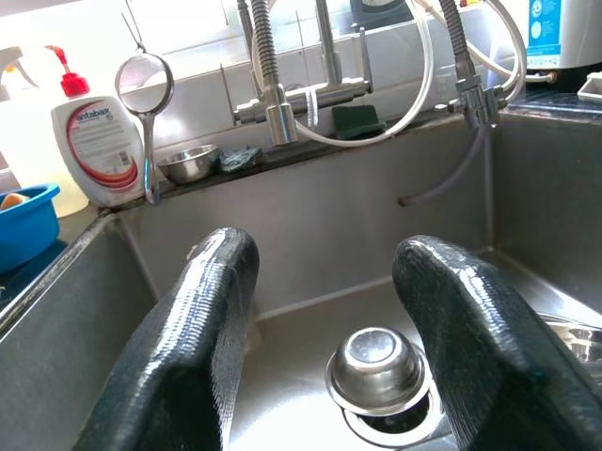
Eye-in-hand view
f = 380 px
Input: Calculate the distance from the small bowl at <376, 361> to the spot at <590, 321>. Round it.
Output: 25 centimeters
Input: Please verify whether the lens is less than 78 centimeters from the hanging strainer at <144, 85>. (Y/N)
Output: Y
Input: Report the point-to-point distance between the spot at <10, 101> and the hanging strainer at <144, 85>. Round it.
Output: 15 centimeters
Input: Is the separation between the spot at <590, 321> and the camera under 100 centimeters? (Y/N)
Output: Y
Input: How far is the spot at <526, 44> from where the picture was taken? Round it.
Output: 52 centimeters
